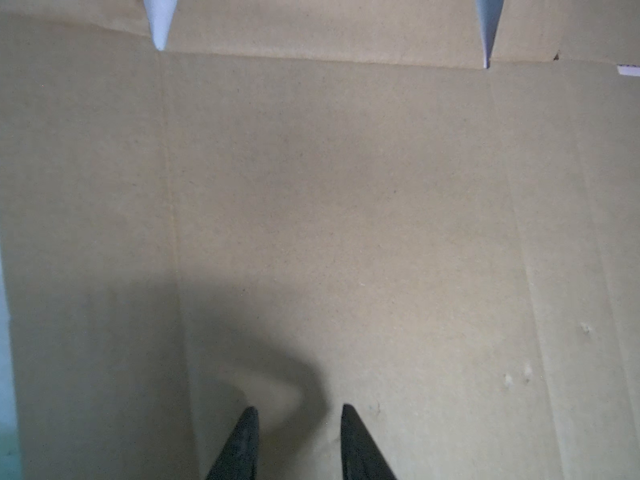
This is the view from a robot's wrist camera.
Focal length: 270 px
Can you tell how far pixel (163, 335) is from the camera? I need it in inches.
3.6in.
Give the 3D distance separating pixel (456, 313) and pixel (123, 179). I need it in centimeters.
Looks like 15.0cm.
